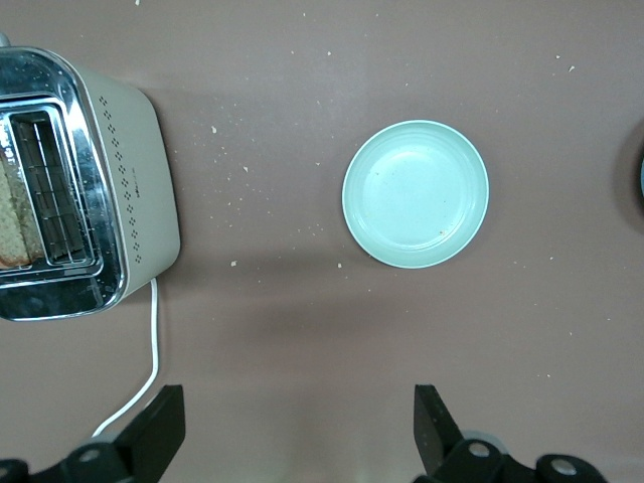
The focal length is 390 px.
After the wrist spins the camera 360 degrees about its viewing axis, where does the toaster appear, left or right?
left
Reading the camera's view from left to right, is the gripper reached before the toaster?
no
